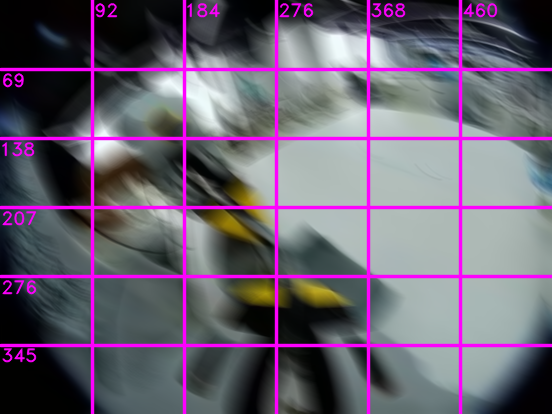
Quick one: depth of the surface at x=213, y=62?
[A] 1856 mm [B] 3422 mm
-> B
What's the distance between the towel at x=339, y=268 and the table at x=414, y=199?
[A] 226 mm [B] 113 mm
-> A
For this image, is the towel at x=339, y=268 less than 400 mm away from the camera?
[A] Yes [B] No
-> A
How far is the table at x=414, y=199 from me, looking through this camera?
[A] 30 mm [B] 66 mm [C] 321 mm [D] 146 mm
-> C
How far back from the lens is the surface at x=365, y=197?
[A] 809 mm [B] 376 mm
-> B
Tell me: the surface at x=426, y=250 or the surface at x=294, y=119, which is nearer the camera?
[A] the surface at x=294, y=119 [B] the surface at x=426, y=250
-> B
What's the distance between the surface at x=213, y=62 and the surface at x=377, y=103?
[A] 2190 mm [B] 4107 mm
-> B
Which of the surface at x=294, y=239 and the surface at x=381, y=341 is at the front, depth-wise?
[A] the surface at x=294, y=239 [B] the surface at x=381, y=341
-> B
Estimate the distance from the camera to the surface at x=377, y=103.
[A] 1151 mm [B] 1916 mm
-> B
